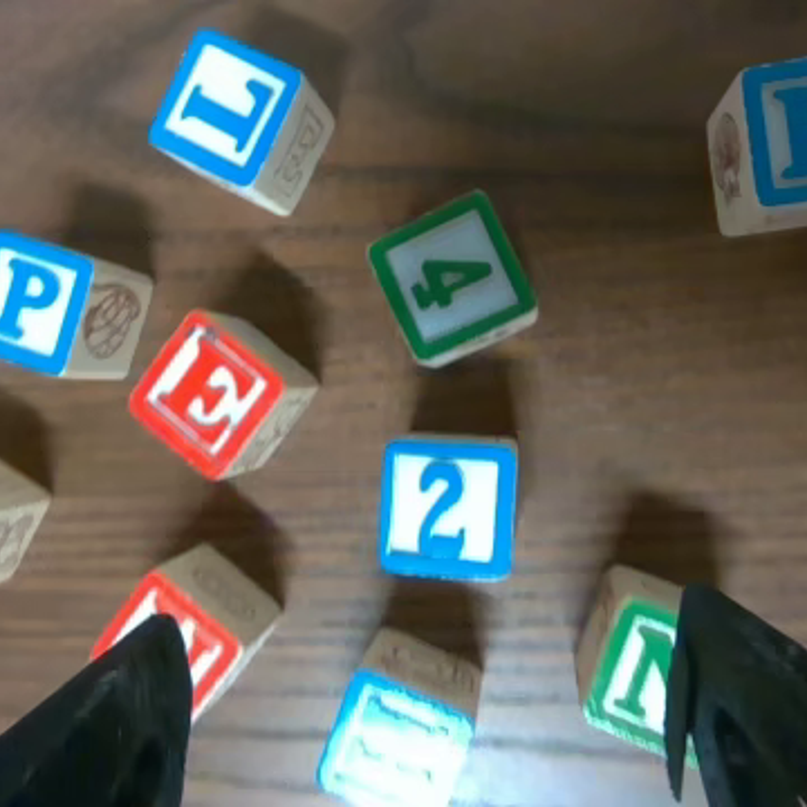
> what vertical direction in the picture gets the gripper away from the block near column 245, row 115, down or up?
down
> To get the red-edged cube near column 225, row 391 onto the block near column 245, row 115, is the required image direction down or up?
up
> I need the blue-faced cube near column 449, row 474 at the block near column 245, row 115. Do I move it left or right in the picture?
left
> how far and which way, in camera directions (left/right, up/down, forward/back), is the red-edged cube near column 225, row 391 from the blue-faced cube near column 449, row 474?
5.2 cm to the left; 1.9 cm up; 0.8 cm forward
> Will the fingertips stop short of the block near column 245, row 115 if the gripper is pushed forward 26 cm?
no
